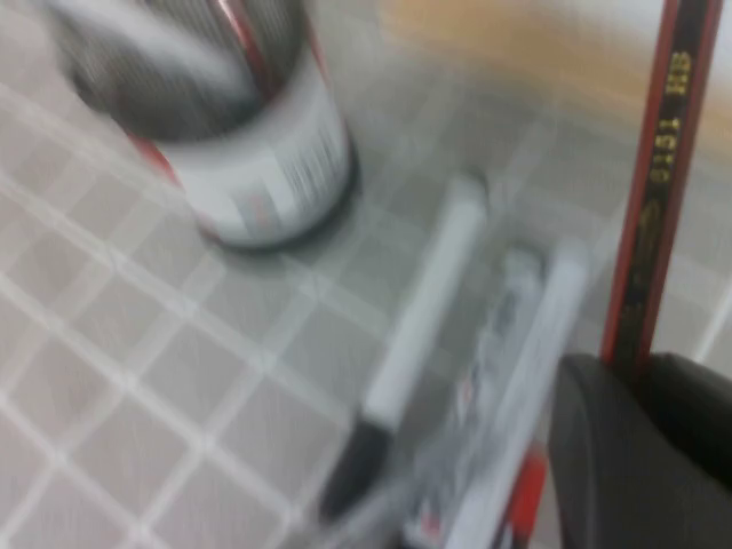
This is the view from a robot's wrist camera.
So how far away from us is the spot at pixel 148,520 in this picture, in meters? Roughly 0.274 meters.
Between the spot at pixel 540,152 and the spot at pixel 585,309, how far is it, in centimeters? ~8.1 centimeters
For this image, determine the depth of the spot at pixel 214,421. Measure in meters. The spot at pixel 214,421 sits about 0.289 meters away.
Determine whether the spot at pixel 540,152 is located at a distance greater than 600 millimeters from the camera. no
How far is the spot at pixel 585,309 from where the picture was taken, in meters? I'd say 0.276 meters.
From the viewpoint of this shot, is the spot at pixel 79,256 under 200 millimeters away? no
